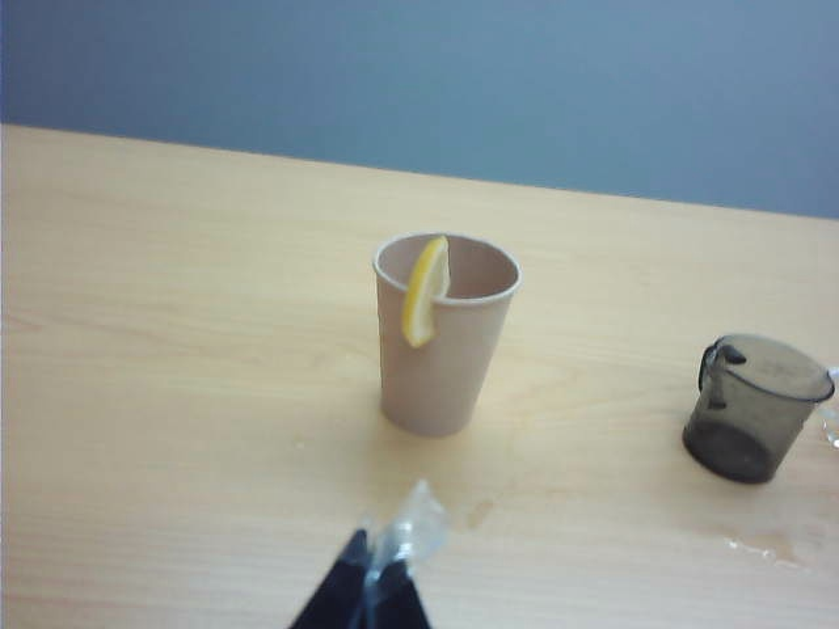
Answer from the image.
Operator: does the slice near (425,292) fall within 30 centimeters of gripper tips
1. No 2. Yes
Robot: 2
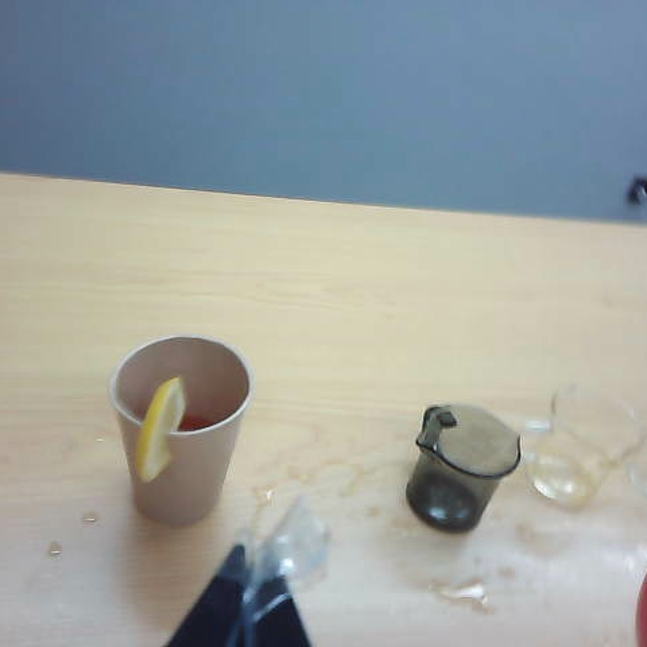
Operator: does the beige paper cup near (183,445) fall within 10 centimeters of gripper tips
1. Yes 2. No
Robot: 2
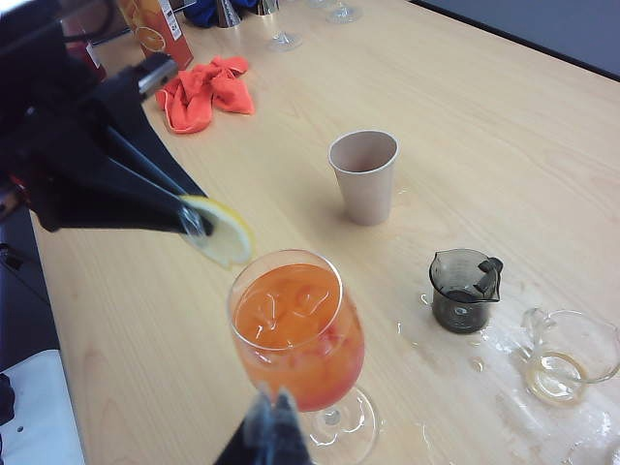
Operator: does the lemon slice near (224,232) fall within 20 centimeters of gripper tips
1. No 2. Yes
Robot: 2
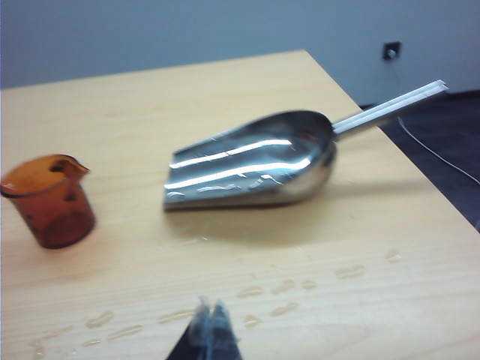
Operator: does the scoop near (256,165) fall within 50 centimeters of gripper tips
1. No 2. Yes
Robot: 2
